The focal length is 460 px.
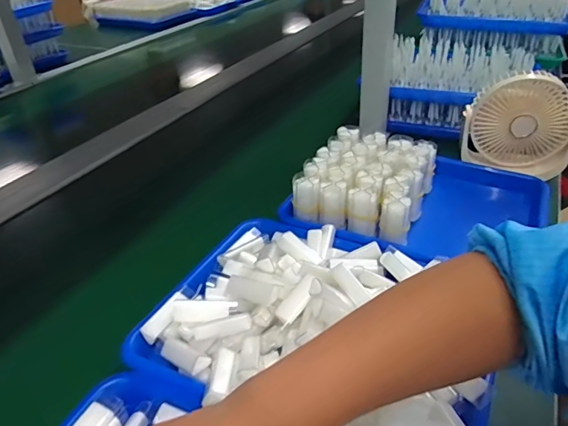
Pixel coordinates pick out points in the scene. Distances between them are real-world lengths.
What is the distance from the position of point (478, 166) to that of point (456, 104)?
0.146 meters

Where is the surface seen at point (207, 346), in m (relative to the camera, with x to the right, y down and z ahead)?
(-0.074, 0.129, 0.464)

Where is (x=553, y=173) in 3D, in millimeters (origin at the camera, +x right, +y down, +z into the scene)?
(419, -61, 685)

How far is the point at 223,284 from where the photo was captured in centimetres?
50.0

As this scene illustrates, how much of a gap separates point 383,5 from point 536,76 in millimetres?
244

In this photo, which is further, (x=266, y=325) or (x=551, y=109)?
(x=551, y=109)

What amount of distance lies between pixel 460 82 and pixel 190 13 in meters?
1.174

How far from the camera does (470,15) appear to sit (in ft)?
3.023

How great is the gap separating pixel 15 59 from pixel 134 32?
0.607 metres

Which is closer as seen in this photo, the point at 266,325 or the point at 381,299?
the point at 381,299

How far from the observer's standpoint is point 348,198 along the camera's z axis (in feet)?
1.831

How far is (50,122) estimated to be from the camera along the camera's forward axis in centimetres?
128.0

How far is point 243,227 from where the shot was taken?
594mm

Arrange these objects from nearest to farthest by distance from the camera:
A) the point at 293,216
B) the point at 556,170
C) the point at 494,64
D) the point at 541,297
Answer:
1. the point at 541,297
2. the point at 293,216
3. the point at 556,170
4. the point at 494,64

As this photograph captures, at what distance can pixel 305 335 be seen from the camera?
41.4cm

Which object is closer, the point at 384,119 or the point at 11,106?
the point at 384,119

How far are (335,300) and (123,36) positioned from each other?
5.158ft

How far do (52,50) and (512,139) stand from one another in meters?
1.181

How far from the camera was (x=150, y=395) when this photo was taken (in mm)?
422

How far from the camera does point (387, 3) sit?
0.670m

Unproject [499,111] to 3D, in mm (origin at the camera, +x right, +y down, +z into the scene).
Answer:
(311, -146, 634)

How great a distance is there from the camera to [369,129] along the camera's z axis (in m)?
0.763

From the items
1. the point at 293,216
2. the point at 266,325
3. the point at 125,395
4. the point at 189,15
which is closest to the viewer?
the point at 125,395
